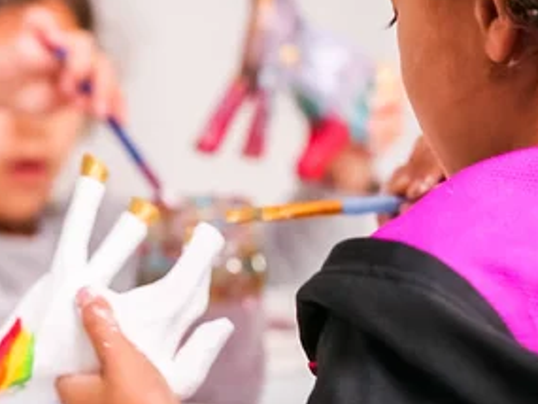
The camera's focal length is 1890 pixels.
Q1. what is distance of the paintbrush at (316, 208) to the camera
A1. Seen from the camera, the paintbrush at (316, 208) lies at a depth of 105.0 centimetres.

Q2. Do you know how wide the paintbrush at (316, 208) is?
A2. The true width of the paintbrush at (316, 208) is 0.9 centimetres.

Q3. How much distance separates the camera from the glass jar at (223, 293)?
A3. The photo places the glass jar at (223, 293) at a depth of 118.8 centimetres.

